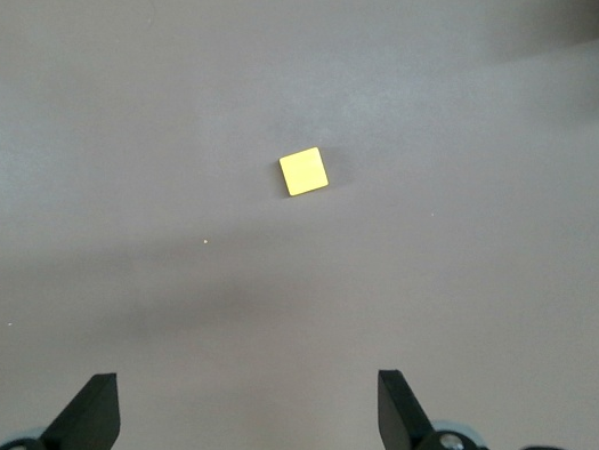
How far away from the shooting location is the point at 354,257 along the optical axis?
61.0 cm

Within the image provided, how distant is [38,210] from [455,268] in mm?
582

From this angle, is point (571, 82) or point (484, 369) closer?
point (571, 82)

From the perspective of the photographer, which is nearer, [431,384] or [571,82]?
[571,82]

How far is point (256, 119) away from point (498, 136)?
318 millimetres

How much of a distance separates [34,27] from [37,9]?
0.077 feet

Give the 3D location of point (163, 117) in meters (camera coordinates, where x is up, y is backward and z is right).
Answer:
(0.144, -0.578, -0.181)

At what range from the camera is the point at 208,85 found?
57.3cm

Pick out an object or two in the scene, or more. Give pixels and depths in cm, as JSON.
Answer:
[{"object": "yellow block", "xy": [304, 170], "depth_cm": 55.6}]

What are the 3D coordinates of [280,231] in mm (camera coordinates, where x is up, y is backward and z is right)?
(-8, -603, -27)

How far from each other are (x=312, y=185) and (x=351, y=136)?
0.089m

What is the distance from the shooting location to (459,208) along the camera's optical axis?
1.972 feet

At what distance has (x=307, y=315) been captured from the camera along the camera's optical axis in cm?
62.1

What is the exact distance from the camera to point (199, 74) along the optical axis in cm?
57.0

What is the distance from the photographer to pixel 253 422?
64.4cm

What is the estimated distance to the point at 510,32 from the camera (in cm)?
56.8

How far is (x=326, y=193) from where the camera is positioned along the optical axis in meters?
0.597
